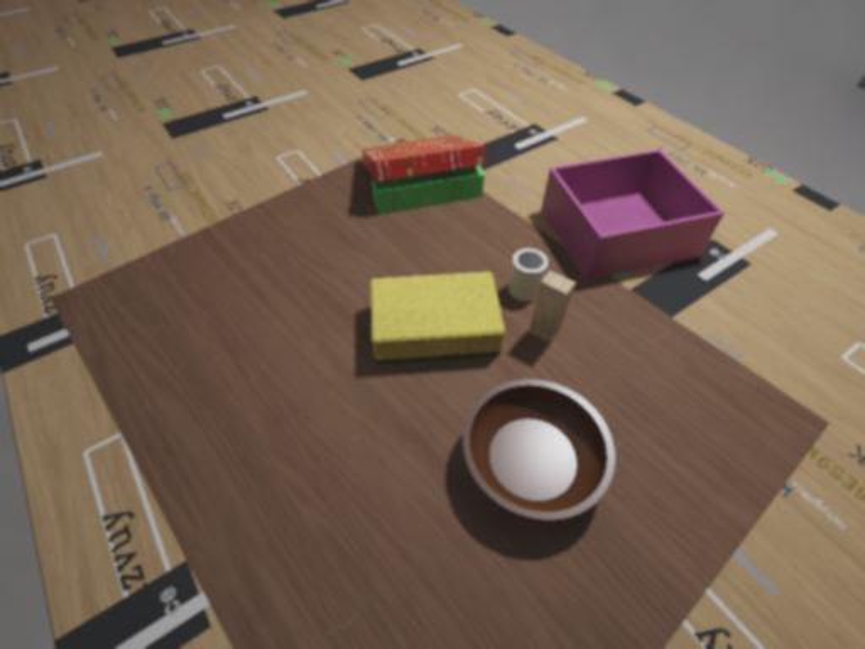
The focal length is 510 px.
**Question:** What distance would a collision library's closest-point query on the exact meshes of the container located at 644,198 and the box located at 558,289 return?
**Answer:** 3.0 inches

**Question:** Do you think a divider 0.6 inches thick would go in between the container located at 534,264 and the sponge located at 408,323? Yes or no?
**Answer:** yes

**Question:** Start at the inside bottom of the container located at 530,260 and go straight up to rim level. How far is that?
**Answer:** 1.3 inches

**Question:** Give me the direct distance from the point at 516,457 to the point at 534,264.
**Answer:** 7.7 inches

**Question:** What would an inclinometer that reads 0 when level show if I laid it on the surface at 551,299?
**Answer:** 90 deg

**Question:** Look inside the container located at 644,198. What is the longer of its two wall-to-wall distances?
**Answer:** 5.0 inches

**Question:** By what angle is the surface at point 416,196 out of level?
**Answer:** 90 deg

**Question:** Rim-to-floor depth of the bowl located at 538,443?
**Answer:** 1.0 inches

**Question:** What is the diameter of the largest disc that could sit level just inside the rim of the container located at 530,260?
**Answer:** 1.0 inches

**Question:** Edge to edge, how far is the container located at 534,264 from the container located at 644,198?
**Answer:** 2.0 inches

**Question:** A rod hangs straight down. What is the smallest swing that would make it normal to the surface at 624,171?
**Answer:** 90 deg

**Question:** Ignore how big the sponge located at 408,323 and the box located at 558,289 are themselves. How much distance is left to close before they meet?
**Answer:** 1.2 inches

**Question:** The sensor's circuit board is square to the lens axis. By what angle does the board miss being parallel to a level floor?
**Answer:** 39 deg

